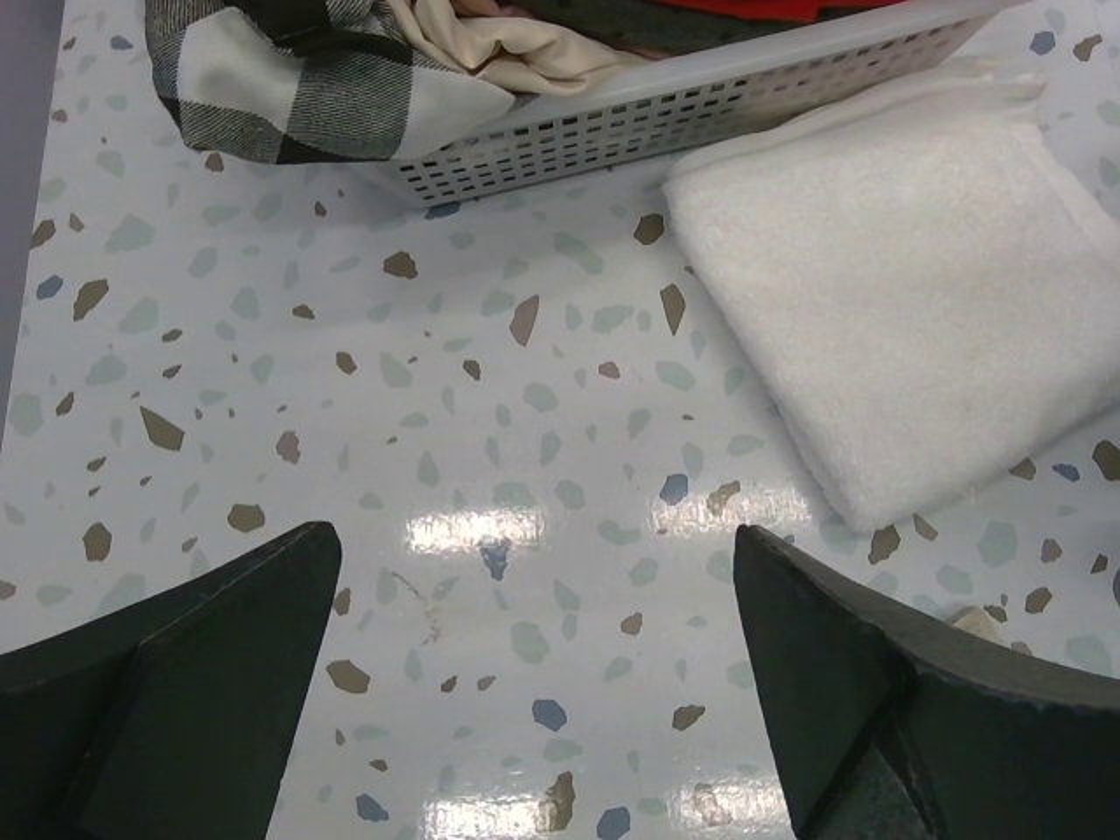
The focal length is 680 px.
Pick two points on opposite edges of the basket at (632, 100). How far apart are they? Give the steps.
True size ≈ 26.9 cm
Edges: (371, 178), (973, 32)
Size in the image = √((973 − 371)² + (178 − 32)²) = 619 px
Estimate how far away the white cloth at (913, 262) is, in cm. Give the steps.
True size ≈ 18.1 cm
Edges: (831, 107), (1019, 459)
Size in the image = √((1019 − 831)² + (459 − 107)²) = 399 px
Distance = focal length × true size ÷ size in the image = 680 × 18.1 ÷ 399 = 30.8 cm
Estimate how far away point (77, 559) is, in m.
0.33
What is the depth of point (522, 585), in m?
0.31
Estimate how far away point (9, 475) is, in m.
0.34
